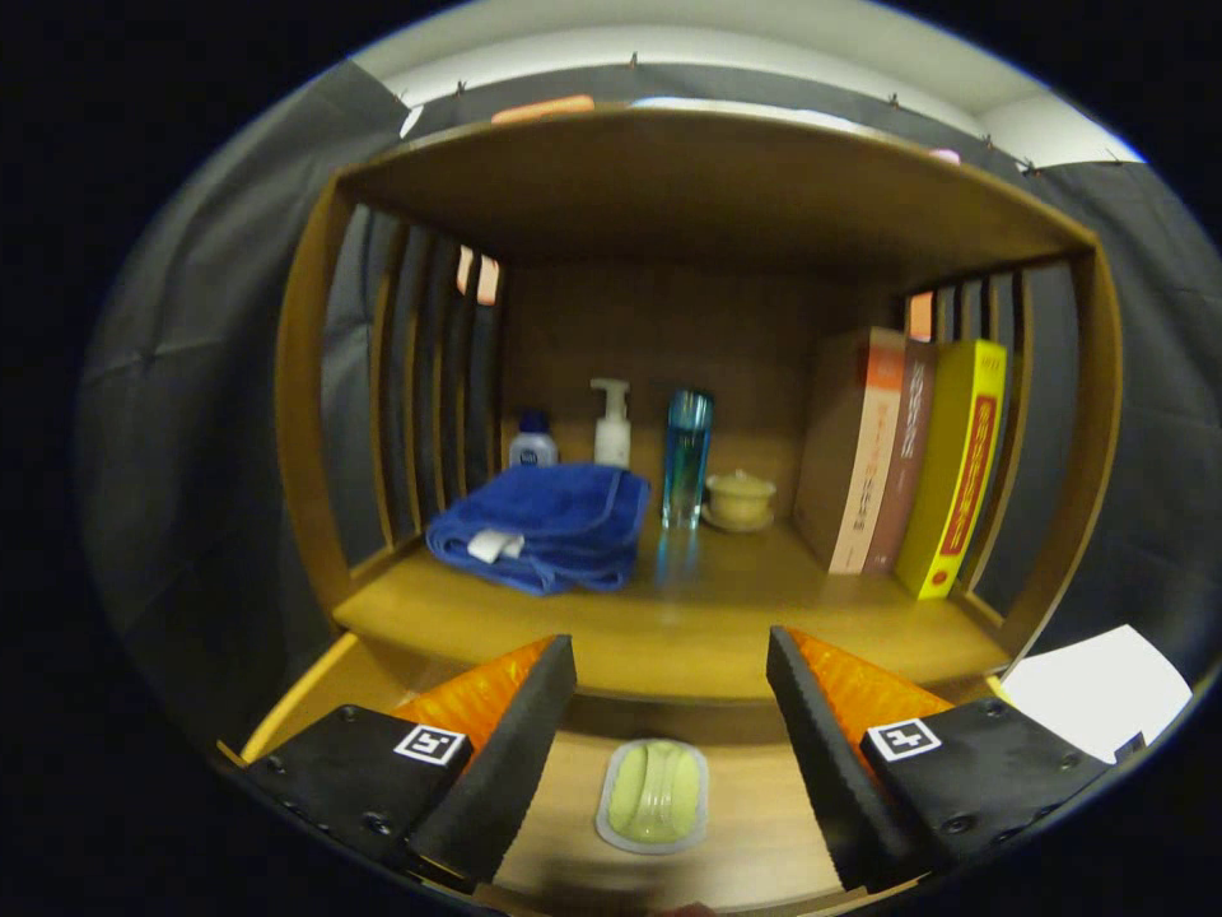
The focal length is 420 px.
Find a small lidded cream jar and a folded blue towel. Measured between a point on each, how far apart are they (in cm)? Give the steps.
Small lidded cream jar: at (740, 499), depth ≈ 47.0 cm
Folded blue towel: at (542, 525), depth ≈ 34.0 cm
Offset in the image plane ≈ 18.9 cm
Depth offset = 47.0 - 34.0 = 13.0 cm
Straight-line distance = sqrt(offset in the image plane^2 + depth offset^2) = sqrt(18.9^2 + 13.0^2) = 22.9 cm
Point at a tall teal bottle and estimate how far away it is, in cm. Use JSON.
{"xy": [686, 456], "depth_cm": 49.0}
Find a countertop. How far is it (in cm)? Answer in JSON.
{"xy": [680, 624], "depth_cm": 30.0}
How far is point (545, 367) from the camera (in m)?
0.522
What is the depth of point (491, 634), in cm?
26.0
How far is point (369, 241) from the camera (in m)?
0.665
